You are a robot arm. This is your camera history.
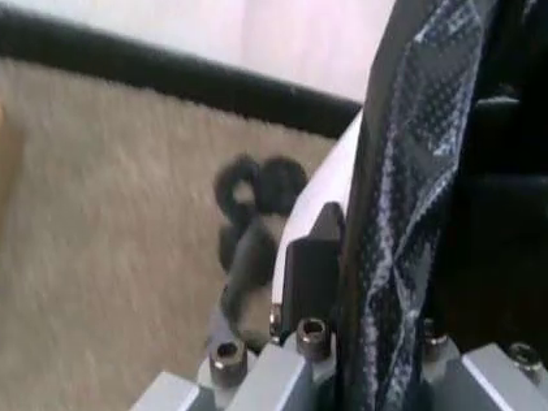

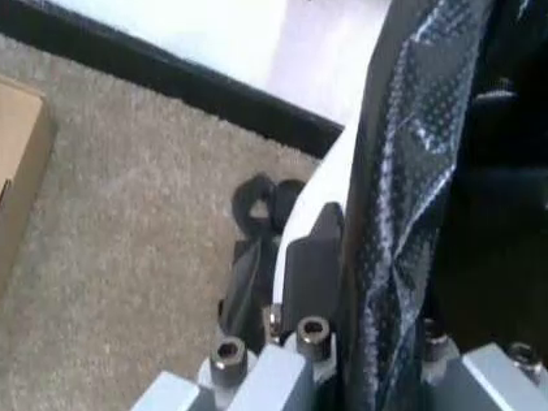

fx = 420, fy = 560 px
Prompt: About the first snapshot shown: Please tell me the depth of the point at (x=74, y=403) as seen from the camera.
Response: 35.8cm

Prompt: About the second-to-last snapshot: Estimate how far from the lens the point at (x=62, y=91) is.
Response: 46.5cm

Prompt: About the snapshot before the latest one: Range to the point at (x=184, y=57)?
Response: 46.2cm

